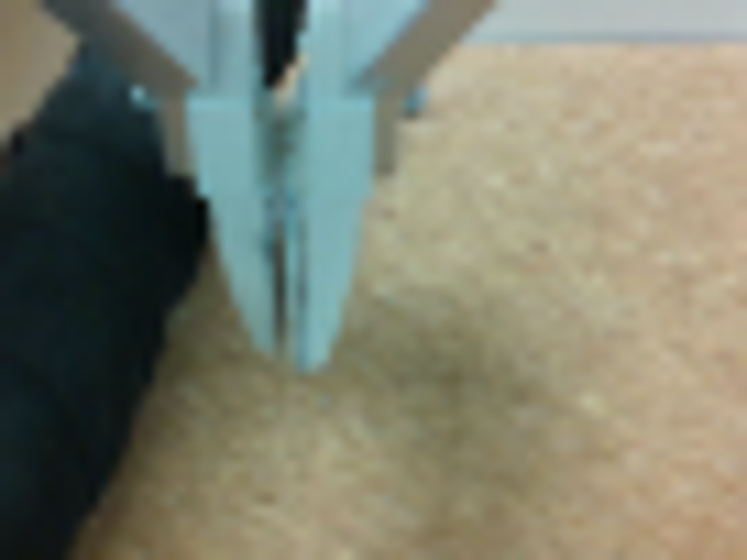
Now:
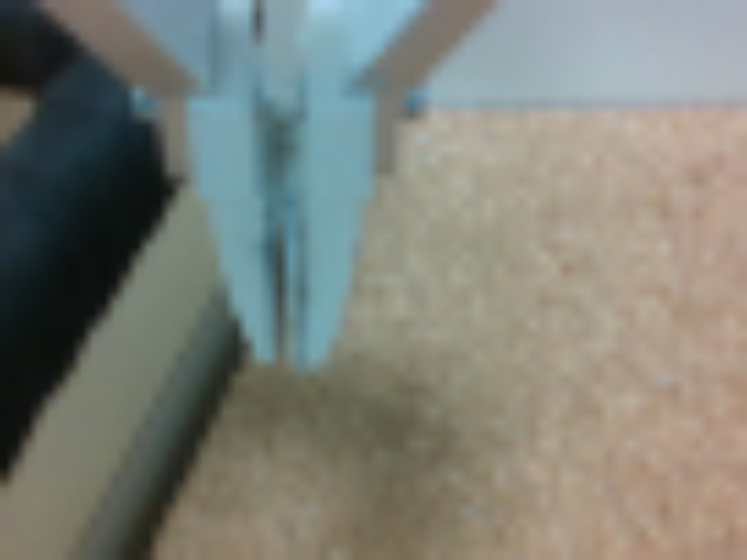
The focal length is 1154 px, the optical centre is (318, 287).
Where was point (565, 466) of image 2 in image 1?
[290, 380]
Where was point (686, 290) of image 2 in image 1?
[419, 218]
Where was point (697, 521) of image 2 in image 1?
[401, 426]
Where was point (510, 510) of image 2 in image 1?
[236, 421]
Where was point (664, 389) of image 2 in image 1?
[388, 308]
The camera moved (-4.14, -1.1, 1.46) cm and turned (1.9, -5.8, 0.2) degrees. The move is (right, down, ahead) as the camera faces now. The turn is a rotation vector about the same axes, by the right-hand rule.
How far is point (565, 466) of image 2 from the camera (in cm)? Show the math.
In image 1: (290, 380)
Lens distortion: small
Corrected for the turn = (290, 380) rotated by (-1.9, 5.8, -0.2) degrees = (408, 419)
Disparity in x = 408 - 565 = -157 px
Pixels from centre = 408 - 318 = 90 px
Depth = (focal length × move right - pixels from centre × move ahead) / disparity = (1154 × (-4.14) - 90 × 1.46) / (-157) = (-4777.56 - 131.4) / (-157) = -4908.96 / (-157) = 31.3 cm
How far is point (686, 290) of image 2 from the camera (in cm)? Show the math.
In image 1: (419, 218)
Lens distortion: small
Corrected for the turn = (419, 218) rotated by (-1.9, 5.8, -0.2) degrees = (538, 255)
Disparity in x = 538 - 686 = -148 px
Pixels from centre = 538 - 318 = 220 px
Depth = (focal length × move right - pixels from centre × move ahead) / disparity = (1154 × (-4.14) - 220 × 1.46) / (-148) = (-4777.56 - 321.2) / (-148) = -5098.76 / (-148) = 34.5 cm
